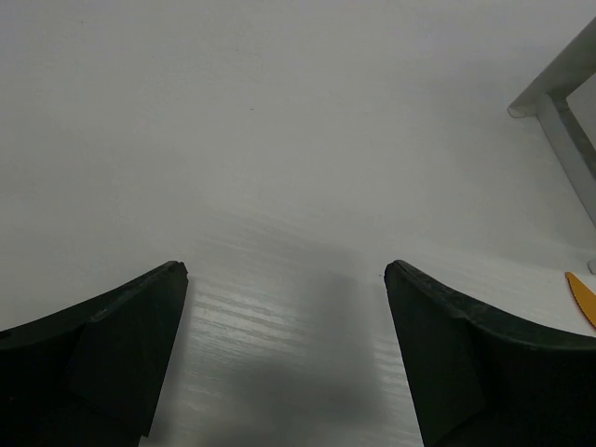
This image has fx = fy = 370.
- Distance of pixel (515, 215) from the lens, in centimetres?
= 19.7
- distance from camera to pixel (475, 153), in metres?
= 0.209
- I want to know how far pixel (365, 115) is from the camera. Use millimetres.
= 210
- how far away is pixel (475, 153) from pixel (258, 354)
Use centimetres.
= 16.3
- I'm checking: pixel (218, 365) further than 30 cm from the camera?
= Nope.
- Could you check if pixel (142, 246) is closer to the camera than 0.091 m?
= Nope.
